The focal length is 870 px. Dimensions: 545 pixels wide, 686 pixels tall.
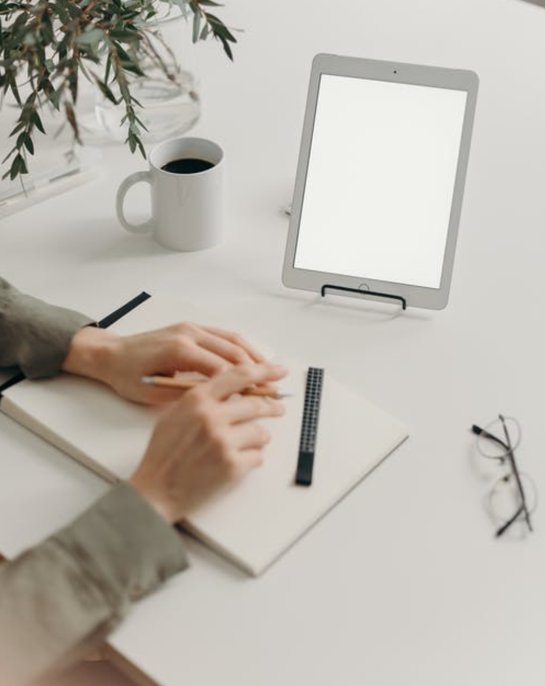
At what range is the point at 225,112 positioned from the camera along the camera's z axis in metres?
1.47

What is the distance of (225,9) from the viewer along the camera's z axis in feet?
5.75

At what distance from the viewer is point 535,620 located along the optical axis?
821mm

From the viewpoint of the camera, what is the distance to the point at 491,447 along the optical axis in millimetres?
965

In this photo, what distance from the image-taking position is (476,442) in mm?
969

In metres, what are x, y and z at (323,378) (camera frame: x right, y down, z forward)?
(0.06, 0.04, 1.02)

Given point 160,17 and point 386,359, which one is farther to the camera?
point 160,17

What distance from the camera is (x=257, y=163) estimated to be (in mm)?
1375

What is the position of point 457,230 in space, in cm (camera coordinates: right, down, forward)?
(23, -14, 108)

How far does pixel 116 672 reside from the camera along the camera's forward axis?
94 centimetres

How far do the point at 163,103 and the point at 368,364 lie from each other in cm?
62

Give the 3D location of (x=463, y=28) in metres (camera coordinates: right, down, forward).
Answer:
(0.37, -0.61, 1.70)

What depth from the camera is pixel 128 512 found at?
2.69 ft

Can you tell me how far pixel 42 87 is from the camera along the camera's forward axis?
1.02 metres

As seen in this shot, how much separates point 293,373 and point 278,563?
0.25 meters

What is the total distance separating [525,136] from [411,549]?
83 cm

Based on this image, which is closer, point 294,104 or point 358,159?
point 358,159

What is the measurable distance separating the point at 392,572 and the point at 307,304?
0.40m

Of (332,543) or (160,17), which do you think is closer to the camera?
(332,543)

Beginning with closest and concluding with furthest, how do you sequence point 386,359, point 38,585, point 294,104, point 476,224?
point 38,585
point 386,359
point 476,224
point 294,104

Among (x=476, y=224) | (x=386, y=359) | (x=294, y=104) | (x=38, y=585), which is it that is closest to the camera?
(x=38, y=585)

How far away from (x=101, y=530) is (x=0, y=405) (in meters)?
0.26

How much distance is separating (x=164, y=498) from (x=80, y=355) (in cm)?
23
